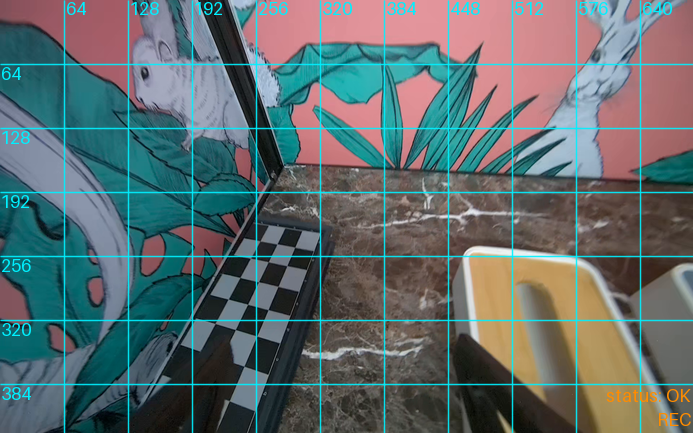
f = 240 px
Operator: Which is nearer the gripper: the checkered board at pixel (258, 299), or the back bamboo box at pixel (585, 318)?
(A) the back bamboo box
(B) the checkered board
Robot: B
